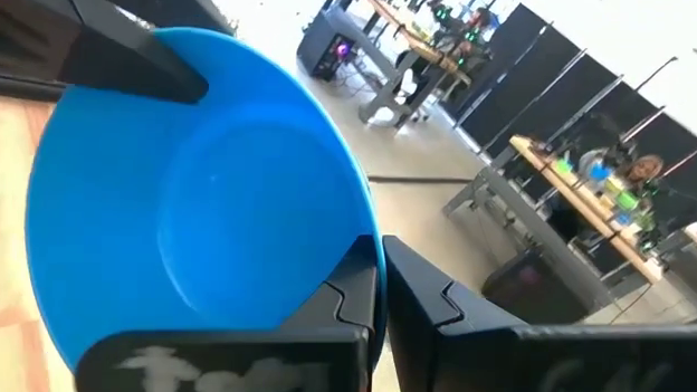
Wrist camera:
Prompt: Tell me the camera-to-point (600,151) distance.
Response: 2.83 m

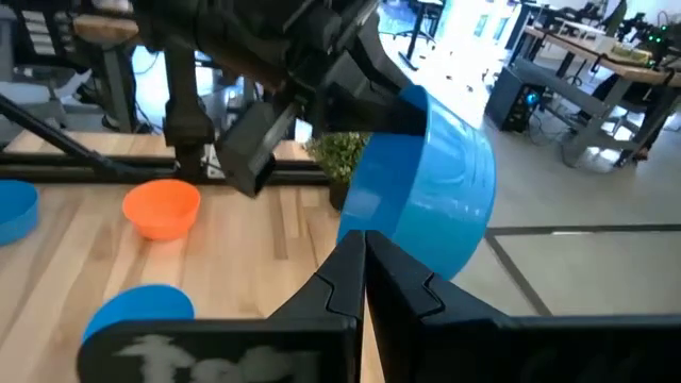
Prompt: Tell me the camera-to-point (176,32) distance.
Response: 0.22 m

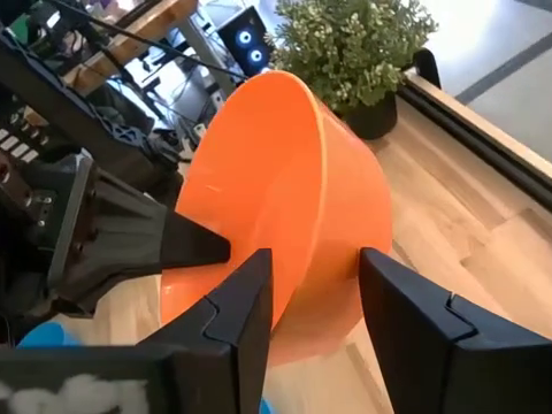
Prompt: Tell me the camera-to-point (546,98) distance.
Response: 1.34 m

